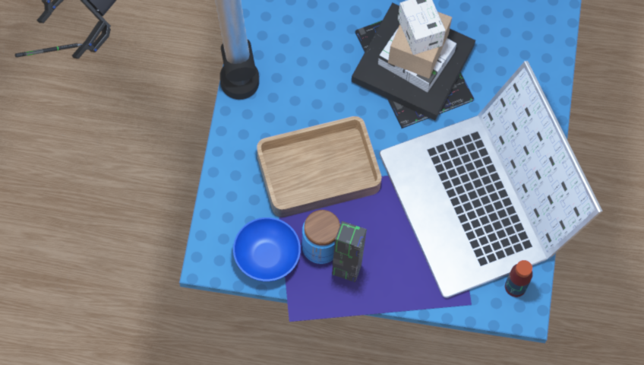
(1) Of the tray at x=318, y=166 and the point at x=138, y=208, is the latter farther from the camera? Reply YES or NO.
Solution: YES
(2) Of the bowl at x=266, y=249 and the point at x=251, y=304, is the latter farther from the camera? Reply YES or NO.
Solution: YES
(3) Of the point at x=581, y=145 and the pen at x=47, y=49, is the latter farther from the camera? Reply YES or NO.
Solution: NO
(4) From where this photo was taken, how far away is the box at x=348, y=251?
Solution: 2.76 metres
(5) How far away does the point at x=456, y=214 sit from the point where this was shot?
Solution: 2.95 metres
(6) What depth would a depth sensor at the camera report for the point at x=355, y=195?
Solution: 2.95 metres
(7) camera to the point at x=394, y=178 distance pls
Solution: 2.98 metres
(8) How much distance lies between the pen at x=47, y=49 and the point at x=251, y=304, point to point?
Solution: 1.26 metres
